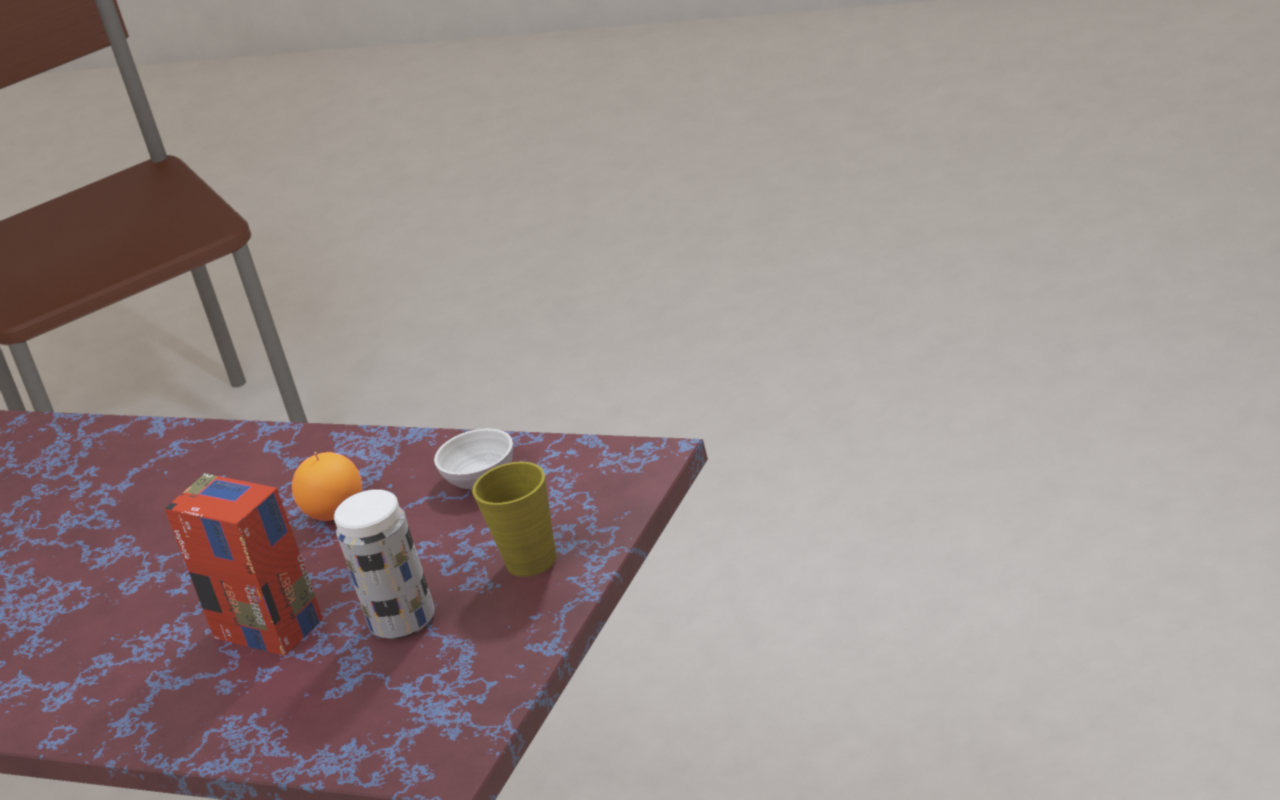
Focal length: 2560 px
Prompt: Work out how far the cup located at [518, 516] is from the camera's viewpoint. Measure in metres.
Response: 2.55 metres

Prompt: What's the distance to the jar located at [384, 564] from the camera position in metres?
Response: 2.50 metres

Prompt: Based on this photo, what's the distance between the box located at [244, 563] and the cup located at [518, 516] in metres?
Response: 0.27 metres

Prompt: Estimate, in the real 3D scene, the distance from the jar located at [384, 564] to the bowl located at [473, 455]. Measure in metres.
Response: 0.32 metres

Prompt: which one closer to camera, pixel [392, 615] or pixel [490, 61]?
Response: pixel [392, 615]

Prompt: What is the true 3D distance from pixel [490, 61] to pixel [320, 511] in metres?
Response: 3.00 metres

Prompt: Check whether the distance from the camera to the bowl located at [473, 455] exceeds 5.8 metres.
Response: no

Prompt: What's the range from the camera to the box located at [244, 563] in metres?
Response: 2.52 metres

